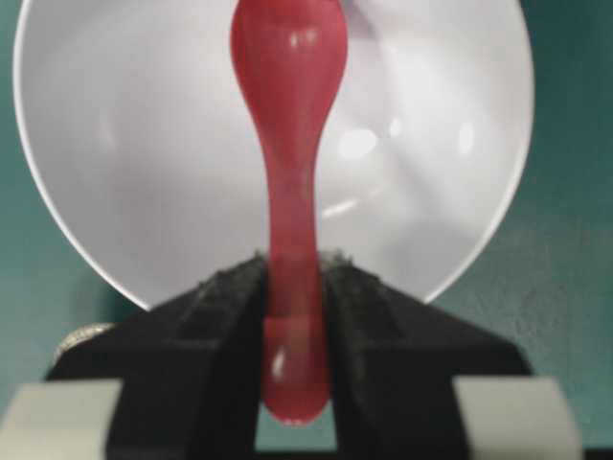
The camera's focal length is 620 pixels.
Checking the pink-red spoon @ (288, 115) against the white bowl @ (125, 163), the one with less depth is the pink-red spoon.
From the spot at pixel (284, 344) to the pink-red spoon @ (288, 115) it is 2 inches.
Seen from the camera, of the spot at pixel (284, 344) and the spot at pixel (585, 337) the further one is the spot at pixel (585, 337).
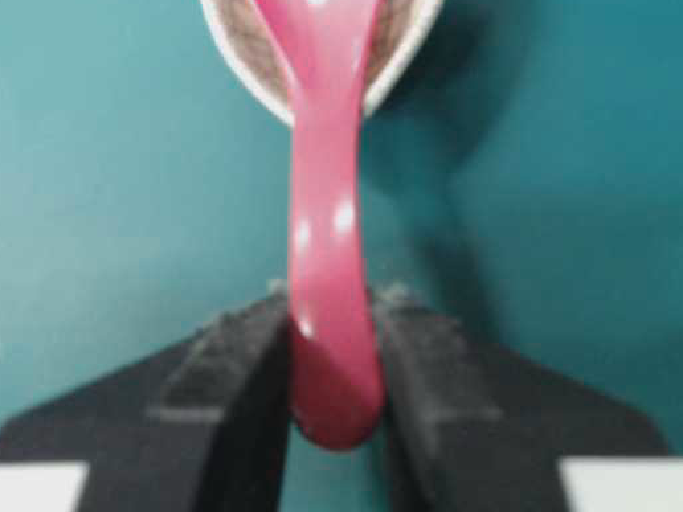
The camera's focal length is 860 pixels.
From the spot at pixel (61, 270) to the spot at pixel (466, 130) it is 4 inches.
Seen from the camera, of the spot at pixel (466, 130) and the spot at pixel (369, 376) the further one is the spot at pixel (466, 130).
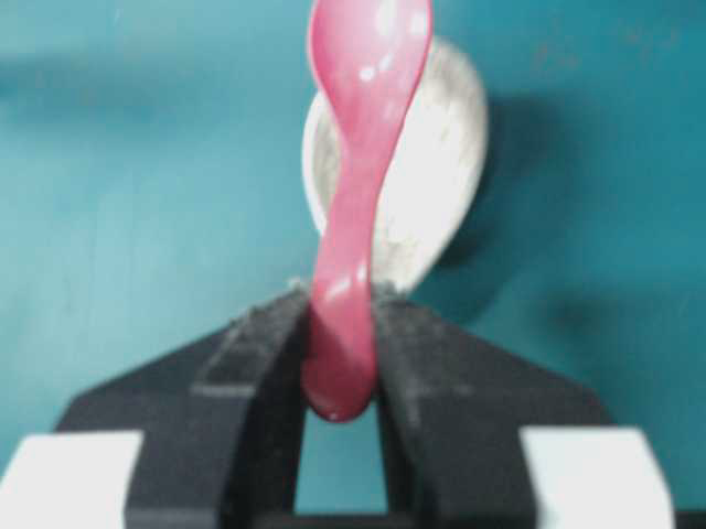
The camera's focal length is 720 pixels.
From the small dish @ (441, 164) to the spot at pixel (64, 52) it is 8 inches.
Seen from the camera, of the small dish @ (441, 164) and the spot at pixel (64, 52) the further one is the spot at pixel (64, 52).
